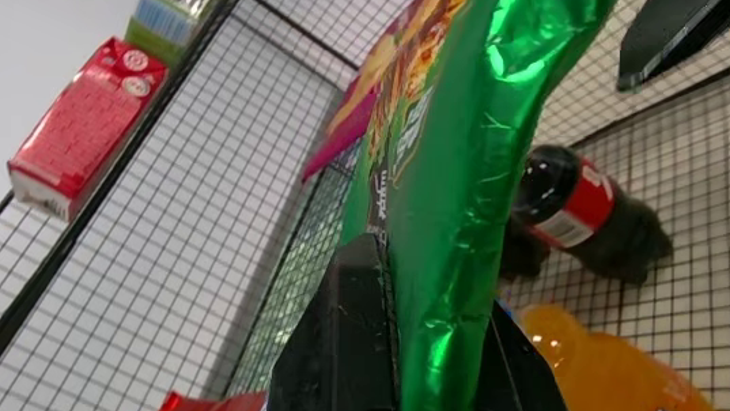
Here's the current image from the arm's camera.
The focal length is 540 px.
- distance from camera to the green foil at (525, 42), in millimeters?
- The green foil at (525, 42) sits about 58 mm away.
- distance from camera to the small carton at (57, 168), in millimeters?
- The small carton at (57, 168) sits about 289 mm away.
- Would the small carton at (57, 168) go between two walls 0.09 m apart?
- yes
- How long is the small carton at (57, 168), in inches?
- I make the small carton at (57, 168) about 4.4 in.
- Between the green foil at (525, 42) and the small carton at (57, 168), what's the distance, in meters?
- I get 0.289 m.
